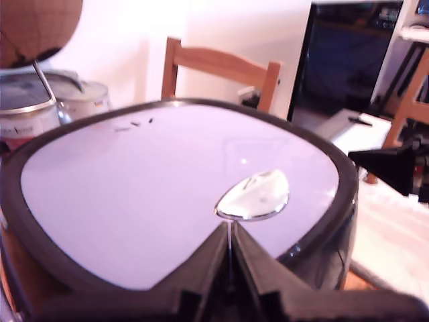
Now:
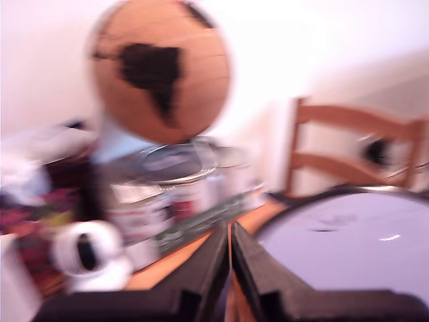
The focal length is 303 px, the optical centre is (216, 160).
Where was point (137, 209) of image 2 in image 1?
out of view
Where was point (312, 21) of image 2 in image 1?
out of view
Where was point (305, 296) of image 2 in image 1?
on the gripper
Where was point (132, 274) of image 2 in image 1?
out of view
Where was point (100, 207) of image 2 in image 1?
out of view
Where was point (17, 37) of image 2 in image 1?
out of view
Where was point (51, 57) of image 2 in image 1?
out of view
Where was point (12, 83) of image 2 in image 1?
out of view
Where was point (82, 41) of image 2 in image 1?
out of view
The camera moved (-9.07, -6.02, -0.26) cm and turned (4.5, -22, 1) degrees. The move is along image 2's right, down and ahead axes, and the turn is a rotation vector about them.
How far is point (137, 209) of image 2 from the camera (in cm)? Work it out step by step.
Match in image 1: out of view, so can't triangulate
Depth ≈ 47.7 cm
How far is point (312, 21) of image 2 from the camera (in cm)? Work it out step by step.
Match in image 1: out of view, so can't triangulate
Depth ≈ 80.4 cm
